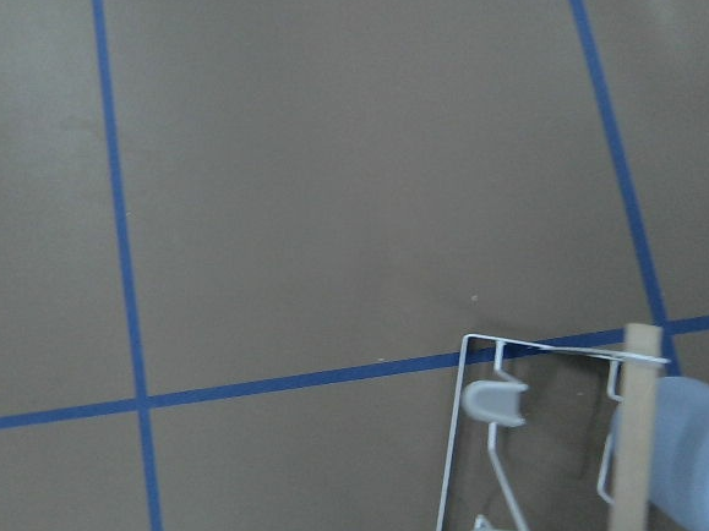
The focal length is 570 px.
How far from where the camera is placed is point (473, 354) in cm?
42.7

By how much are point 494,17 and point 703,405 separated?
1.058ft

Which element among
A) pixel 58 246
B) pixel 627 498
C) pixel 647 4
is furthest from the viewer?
pixel 58 246

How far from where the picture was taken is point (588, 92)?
44.2 centimetres

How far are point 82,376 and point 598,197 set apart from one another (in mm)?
434

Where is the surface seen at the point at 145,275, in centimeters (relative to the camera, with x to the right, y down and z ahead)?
(-17.4, 0.9, 46.9)

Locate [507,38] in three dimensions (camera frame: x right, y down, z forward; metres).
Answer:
(0.121, -0.180, 0.455)

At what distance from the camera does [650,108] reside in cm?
43.4

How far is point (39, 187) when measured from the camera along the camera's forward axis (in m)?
0.492

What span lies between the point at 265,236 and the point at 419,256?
12.5 centimetres

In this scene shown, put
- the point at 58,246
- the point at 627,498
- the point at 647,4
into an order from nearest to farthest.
the point at 627,498 < the point at 647,4 < the point at 58,246

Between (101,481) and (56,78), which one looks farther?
(56,78)

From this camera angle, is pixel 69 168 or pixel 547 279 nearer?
pixel 547 279

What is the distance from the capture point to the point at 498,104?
450 millimetres

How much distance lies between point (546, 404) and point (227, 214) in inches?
11.34

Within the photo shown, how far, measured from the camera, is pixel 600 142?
436mm

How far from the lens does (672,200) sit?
424 mm

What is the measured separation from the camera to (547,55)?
44.9 centimetres

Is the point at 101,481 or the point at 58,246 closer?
the point at 101,481

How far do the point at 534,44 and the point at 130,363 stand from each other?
0.413 metres

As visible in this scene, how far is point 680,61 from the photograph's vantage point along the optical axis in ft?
1.430

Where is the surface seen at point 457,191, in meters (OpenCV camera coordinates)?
(0.080, -0.058, 0.445)

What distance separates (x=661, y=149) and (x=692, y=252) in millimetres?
80
